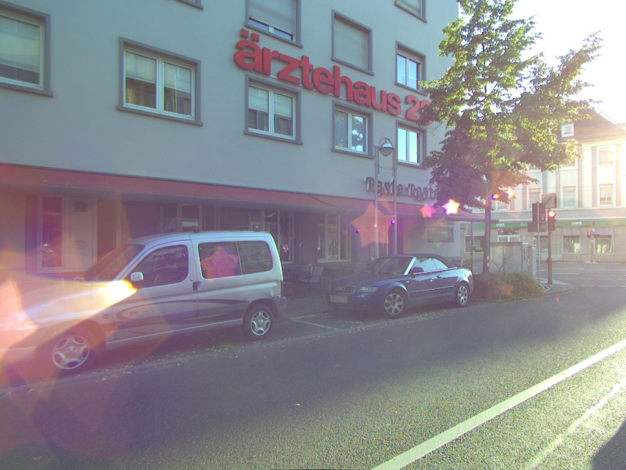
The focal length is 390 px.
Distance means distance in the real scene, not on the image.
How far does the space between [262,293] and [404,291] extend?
3.58m

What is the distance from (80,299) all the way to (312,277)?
7.33 m

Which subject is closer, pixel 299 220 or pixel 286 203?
pixel 286 203

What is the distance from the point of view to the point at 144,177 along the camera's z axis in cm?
944

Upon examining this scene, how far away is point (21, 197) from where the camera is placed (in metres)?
8.11

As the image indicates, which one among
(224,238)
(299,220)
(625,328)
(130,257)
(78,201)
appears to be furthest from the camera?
(299,220)

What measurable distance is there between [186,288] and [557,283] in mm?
14246

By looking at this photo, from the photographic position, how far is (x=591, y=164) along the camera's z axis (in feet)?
120

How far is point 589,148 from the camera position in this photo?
3656 cm

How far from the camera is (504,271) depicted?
1224 cm

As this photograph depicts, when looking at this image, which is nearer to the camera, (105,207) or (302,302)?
(302,302)

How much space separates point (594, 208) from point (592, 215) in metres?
0.68

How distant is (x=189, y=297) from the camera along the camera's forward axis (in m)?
5.58

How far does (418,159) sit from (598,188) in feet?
98.9

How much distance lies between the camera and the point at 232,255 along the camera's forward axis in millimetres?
6137

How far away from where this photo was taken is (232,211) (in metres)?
11.0

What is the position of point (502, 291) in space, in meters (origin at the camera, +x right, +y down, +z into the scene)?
(5.57, 1.61, 11.27)

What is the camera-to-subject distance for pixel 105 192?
7.28 metres

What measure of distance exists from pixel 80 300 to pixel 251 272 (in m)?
2.43

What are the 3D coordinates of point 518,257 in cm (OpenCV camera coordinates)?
(741, 77, 1381)

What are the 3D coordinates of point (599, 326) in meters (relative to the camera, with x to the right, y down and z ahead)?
(5.21, 1.60, 6.93)

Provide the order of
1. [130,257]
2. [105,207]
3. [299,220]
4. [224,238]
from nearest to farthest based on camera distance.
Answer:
1. [130,257]
2. [224,238]
3. [299,220]
4. [105,207]

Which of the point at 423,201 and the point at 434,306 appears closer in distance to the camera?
the point at 434,306
